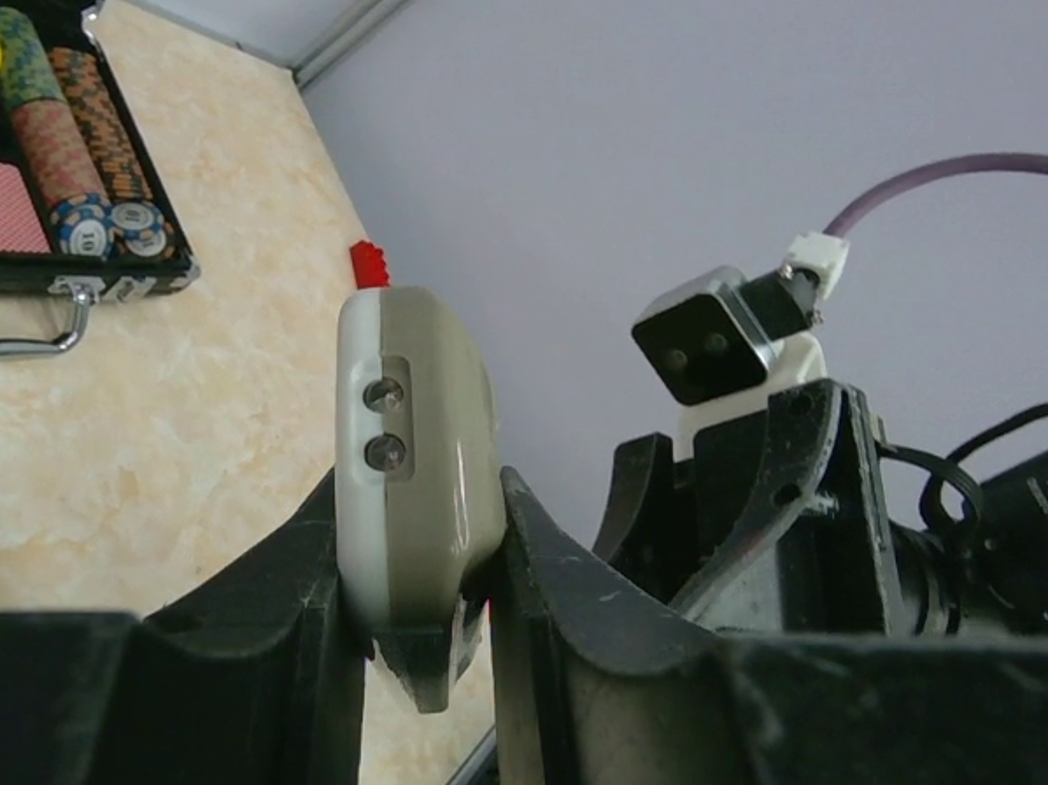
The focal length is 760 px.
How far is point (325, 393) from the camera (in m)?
0.652
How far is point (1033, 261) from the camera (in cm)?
62.4
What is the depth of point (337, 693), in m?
0.089
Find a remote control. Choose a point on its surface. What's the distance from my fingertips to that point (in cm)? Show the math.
Where the fingertips would meet: pixel (427, 484), depth ≈ 14.9 cm
Remote control: pixel (417, 440), depth ≈ 9.6 cm
Ahead = object depth - fingertip depth = 9.6 - 14.9 = -5.3 cm
Right of the fingertips ≈ -0.1 cm
Down from the fingertips ≈ -1.2 cm
Straight-line distance = sqrt(ahead^2 + right^2 + down^2) = sqrt((-5.3)^2 + (-0.1)^2 + (-1.2)^2) = 5.4 cm
